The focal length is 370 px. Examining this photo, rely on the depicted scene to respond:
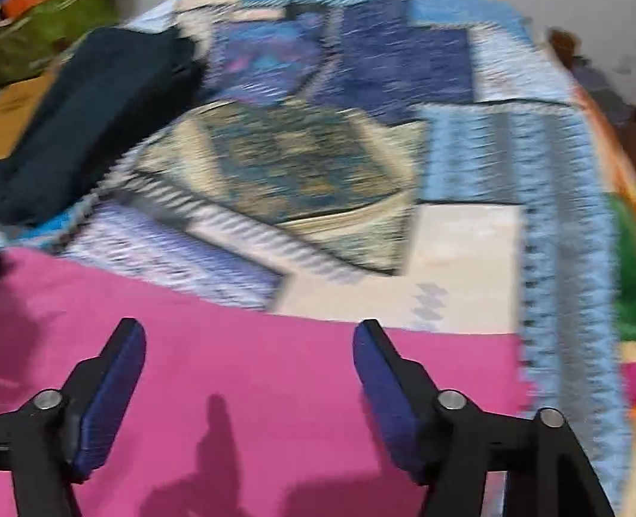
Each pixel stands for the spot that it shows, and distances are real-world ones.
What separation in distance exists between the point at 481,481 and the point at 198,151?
31.5 cm

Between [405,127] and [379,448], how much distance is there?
1.016ft

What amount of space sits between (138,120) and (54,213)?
13.4 cm

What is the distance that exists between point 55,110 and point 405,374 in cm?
50.0

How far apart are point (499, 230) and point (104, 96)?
0.425 metres

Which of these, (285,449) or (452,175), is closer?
(285,449)

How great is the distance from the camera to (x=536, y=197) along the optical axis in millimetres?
273

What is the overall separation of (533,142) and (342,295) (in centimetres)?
23.7

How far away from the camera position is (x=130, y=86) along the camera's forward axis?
0.339 m

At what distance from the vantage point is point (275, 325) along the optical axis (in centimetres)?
22.2

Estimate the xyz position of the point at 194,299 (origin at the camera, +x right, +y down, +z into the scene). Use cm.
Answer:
(-7.9, 2.7, 22.8)

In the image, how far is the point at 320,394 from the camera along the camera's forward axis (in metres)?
0.185

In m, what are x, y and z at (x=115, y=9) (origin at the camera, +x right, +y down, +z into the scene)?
(-0.894, -1.170, 1.243)

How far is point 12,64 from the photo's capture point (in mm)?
1073

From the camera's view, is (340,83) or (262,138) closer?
(262,138)

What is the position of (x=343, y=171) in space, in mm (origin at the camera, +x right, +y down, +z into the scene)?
(25, -80, 338)

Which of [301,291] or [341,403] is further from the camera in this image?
[301,291]

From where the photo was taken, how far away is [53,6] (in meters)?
0.929

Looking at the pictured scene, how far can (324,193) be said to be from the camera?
1.037 feet

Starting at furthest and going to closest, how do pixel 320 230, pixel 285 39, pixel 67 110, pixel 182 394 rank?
pixel 285 39 → pixel 67 110 → pixel 320 230 → pixel 182 394

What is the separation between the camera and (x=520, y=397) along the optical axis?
0.543ft

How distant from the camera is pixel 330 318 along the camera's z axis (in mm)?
247

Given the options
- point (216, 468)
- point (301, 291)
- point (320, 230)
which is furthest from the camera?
point (320, 230)
